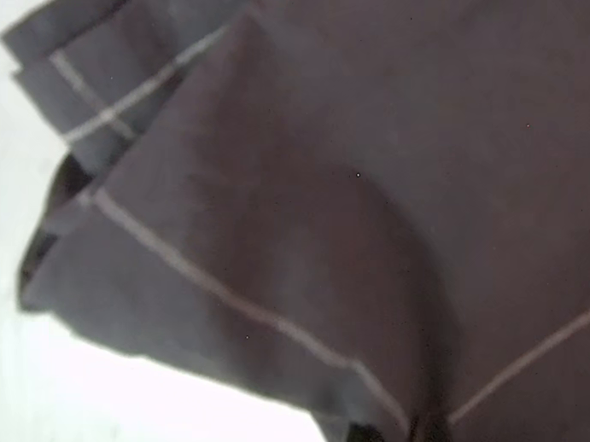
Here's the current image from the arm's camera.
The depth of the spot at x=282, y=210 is 9.9 cm.
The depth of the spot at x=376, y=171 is 9.6 cm.
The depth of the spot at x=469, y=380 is 9.8 cm.
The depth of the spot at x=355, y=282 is 9.8 cm.
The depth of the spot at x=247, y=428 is 13.5 cm.
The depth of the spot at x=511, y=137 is 8.6 cm.
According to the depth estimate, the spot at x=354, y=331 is 9.8 cm from the camera.
